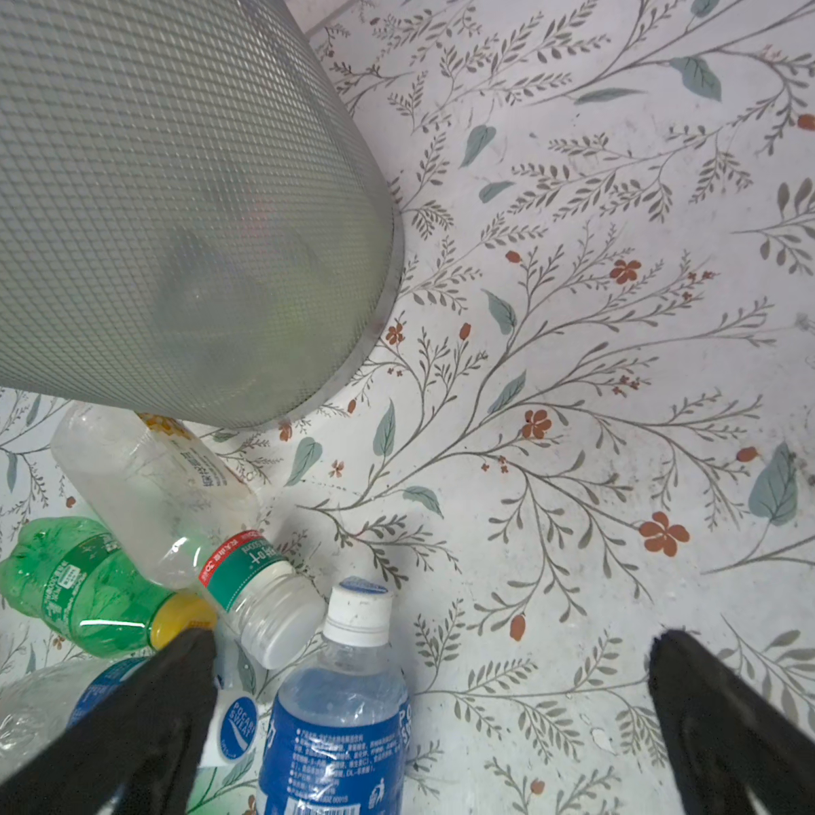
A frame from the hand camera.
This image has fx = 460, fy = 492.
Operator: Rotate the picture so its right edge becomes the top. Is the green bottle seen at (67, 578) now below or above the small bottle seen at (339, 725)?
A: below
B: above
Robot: A
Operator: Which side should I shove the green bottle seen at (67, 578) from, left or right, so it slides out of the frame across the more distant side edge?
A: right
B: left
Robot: B
